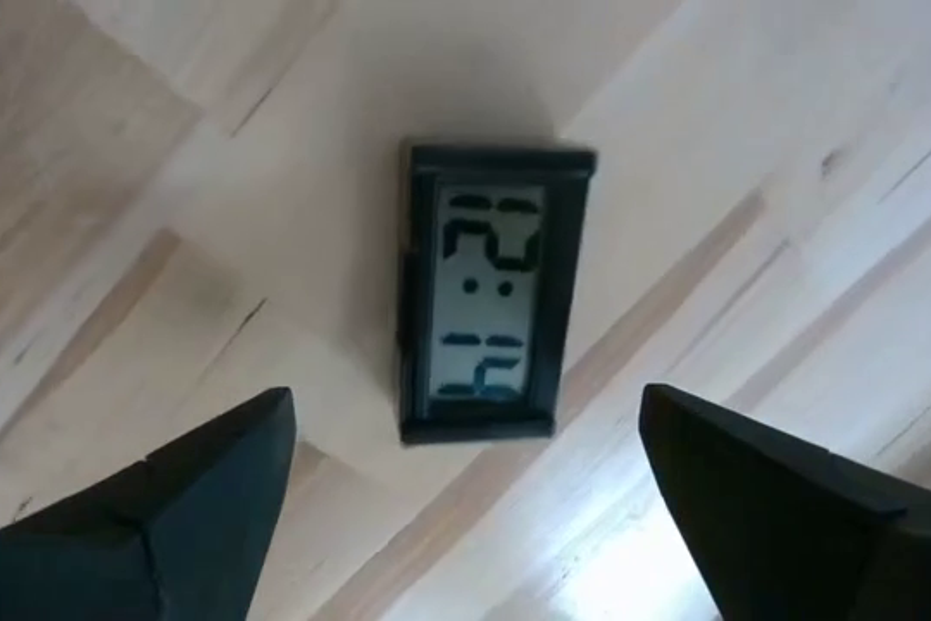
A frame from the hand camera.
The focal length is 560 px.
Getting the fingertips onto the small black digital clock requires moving 0 cm right, 2 cm up and 1 cm forward.
